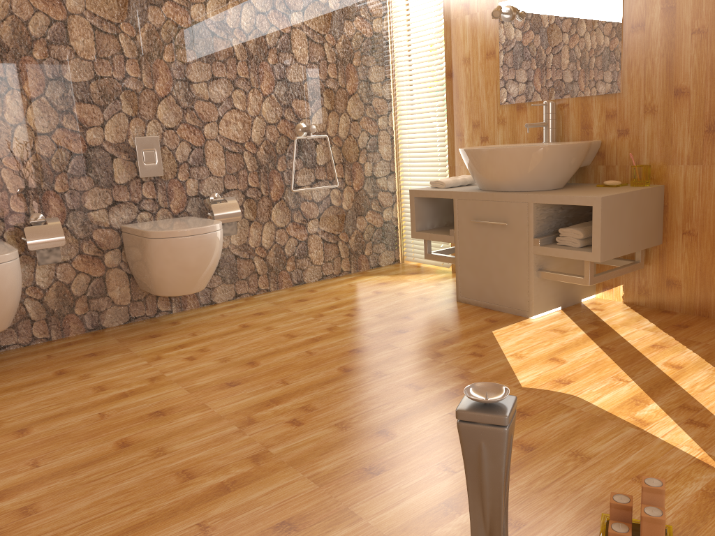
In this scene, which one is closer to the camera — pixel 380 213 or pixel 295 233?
pixel 295 233

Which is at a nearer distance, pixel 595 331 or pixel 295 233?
pixel 595 331

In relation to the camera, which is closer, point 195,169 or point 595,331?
point 595,331

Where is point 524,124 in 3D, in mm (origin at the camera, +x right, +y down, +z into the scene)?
(884, -759, 3274)

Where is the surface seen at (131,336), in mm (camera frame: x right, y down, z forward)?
(-1079, 329, 2958)

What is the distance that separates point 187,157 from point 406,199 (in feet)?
4.91

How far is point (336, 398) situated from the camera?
82.6 inches

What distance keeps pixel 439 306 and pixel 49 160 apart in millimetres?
1977

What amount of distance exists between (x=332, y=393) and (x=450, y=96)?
2.19m

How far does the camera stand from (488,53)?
3382mm

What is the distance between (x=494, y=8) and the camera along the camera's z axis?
3.16 m

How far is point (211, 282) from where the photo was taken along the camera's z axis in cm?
341

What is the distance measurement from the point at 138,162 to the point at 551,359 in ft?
7.04

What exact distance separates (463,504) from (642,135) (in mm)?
2039

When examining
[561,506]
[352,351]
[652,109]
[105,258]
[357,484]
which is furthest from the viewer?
[105,258]

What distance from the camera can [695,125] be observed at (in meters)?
2.60

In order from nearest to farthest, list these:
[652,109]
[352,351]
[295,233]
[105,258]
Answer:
[352,351] < [652,109] < [105,258] < [295,233]

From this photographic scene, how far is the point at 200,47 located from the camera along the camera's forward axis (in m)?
3.20

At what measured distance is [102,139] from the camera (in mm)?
2973

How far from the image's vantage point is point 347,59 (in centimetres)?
376

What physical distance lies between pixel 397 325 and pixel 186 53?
1.75 metres

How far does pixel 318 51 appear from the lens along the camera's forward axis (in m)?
3.63

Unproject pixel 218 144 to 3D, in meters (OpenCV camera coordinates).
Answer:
(-0.75, -0.66, 3.33)
